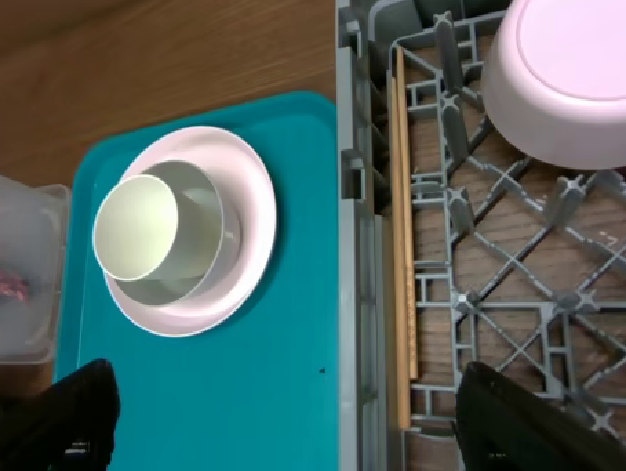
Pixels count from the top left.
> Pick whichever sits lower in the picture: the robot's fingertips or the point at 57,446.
the point at 57,446
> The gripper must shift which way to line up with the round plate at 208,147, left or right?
left
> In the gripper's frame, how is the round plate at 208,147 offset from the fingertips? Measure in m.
left 0.073 m, down 0.038 m, forward 0.329 m
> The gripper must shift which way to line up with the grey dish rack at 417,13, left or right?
right
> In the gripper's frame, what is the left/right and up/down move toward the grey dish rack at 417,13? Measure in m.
right 0.092 m, up 0.074 m
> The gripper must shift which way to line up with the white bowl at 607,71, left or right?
right
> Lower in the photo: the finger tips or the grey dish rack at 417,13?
the finger tips
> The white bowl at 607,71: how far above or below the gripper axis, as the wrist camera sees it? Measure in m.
up 0.048 m
